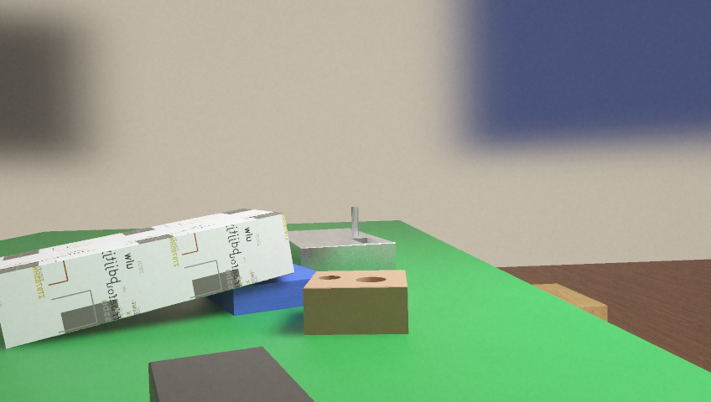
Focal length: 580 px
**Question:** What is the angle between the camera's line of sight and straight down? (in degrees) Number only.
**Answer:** 88

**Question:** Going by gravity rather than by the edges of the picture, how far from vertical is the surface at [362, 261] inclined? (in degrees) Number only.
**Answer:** 0

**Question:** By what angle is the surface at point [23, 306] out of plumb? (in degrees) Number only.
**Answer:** 0

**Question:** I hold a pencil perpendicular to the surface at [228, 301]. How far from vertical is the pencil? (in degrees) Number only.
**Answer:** 90

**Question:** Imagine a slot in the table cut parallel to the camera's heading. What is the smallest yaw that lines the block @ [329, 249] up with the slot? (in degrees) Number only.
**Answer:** 15

